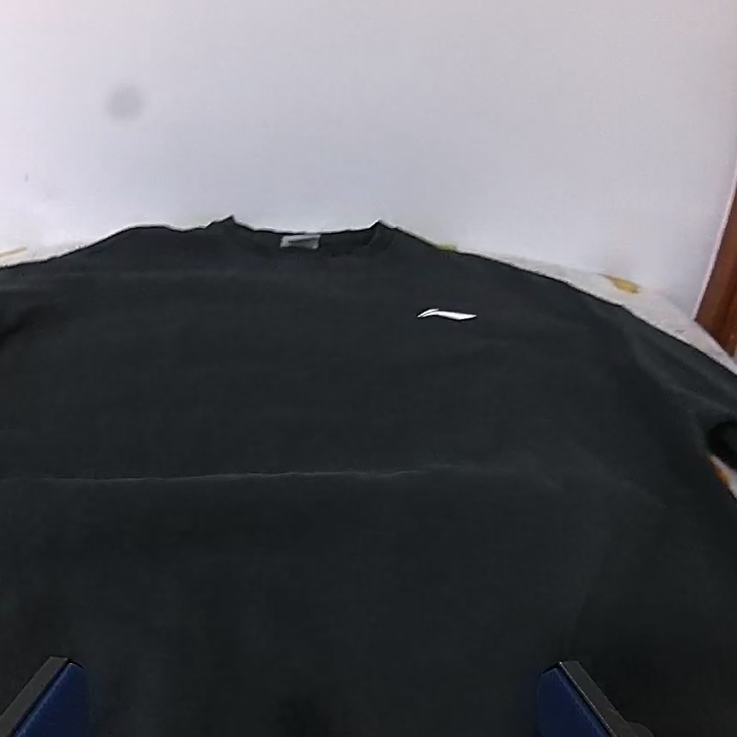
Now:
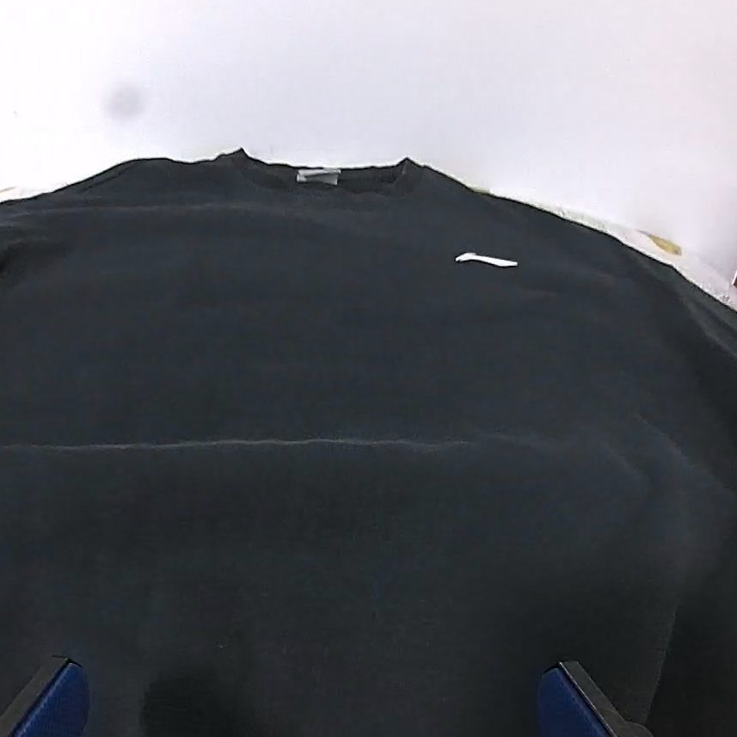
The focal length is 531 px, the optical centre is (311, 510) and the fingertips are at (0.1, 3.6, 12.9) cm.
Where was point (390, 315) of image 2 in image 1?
[360, 368]
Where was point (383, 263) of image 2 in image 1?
[355, 322]
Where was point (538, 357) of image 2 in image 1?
[487, 398]
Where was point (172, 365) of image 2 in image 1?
[177, 414]
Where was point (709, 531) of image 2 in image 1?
[638, 537]
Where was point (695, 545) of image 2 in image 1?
[625, 550]
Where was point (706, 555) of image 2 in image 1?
[633, 558]
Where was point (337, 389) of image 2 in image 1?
[315, 431]
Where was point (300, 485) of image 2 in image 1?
[285, 507]
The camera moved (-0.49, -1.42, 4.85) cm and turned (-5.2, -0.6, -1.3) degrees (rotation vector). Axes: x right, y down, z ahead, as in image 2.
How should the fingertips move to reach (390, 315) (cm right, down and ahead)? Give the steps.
Same point in image 1: (360, 368)
Lens distortion: too large to triangulate
Depth: about 26.8 cm
Right of the camera: about 4.2 cm
Down from the camera: about -10.4 cm
From the fingertips = (right, down, depth) - fingertips = (4.2, -10.4, 26.8) - (0.1, 3.6, 12.9) = (4.1, -14.0, 13.9) cm
Between the fingers? no
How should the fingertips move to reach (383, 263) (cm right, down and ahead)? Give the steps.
Same point in image 1: (355, 322)
Lens distortion: too large to triangulate
Depth: about 30.6 cm
Right of the camera: about 4.5 cm
Down from the camera: about -15.5 cm
From the fingertips = (right, down, depth) - fingertips = (4.5, -15.5, 30.6) - (0.1, 3.6, 12.9) = (4.4, -19.1, 17.7) cm
Between the fingers? no
